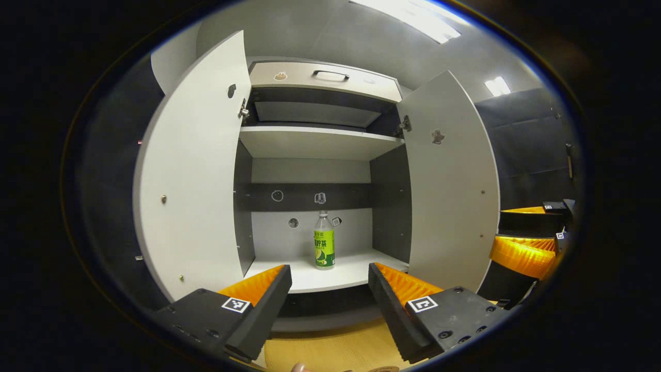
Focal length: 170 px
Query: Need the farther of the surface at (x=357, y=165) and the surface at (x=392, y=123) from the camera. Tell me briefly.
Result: Probably the surface at (x=357, y=165).
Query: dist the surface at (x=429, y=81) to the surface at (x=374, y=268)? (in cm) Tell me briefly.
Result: That's roughly 51.0 cm.
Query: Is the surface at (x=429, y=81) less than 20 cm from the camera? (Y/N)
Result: N.
